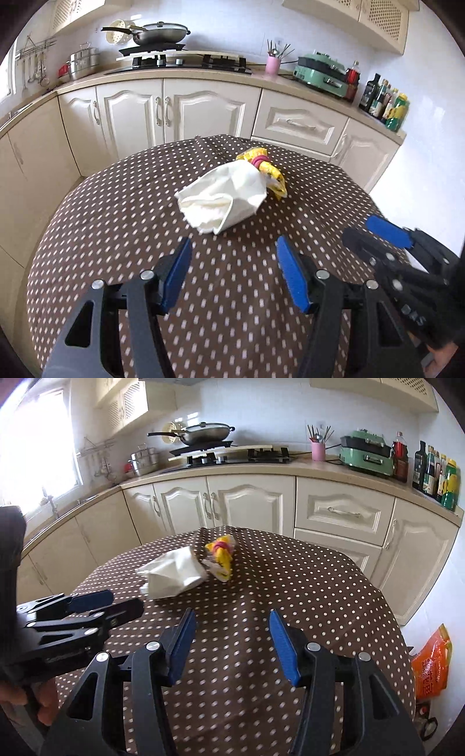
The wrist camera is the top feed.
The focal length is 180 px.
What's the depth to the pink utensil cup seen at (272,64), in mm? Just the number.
818
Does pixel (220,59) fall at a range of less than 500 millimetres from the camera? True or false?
False.
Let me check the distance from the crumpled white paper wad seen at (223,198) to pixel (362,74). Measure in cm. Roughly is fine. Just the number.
133
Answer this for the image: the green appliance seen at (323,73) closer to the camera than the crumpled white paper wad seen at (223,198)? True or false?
False.
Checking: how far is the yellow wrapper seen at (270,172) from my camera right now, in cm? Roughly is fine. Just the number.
22
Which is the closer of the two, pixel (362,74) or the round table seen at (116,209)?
round table seen at (116,209)
